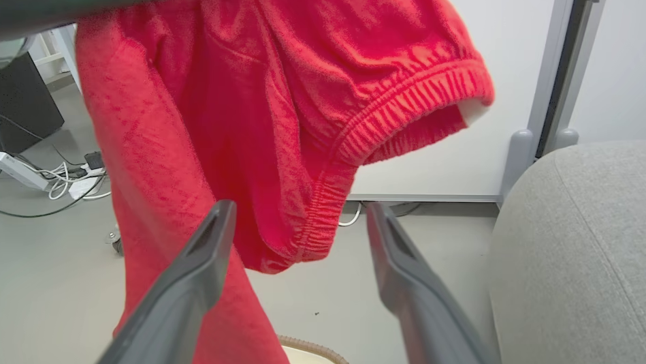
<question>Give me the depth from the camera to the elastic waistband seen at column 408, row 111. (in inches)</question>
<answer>Roughly 4.3 in.</answer>
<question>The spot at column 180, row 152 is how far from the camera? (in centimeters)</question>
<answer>Roughly 12.1 cm.</answer>
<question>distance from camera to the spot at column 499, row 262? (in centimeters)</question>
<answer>Roughly 46.6 cm.</answer>
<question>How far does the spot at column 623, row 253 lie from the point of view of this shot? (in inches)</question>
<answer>Roughly 10.8 in.</answer>
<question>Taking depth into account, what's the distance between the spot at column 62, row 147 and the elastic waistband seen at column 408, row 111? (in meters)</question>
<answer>Roughly 2.005 m.</answer>
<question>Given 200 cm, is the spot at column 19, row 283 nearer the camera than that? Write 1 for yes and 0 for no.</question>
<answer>1</answer>
